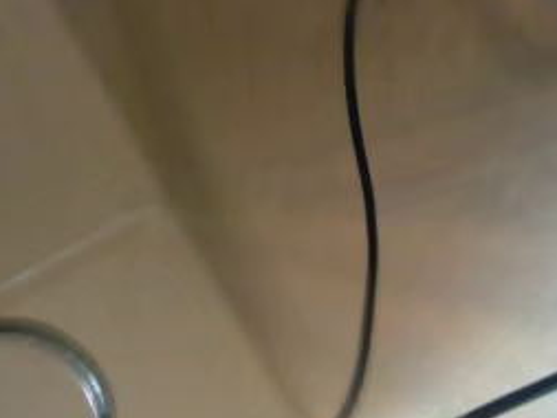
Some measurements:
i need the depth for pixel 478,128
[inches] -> 8.9 inches
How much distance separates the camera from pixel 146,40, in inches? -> 21.5 inches
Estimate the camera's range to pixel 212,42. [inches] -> 16.4 inches
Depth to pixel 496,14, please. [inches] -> 7.5 inches
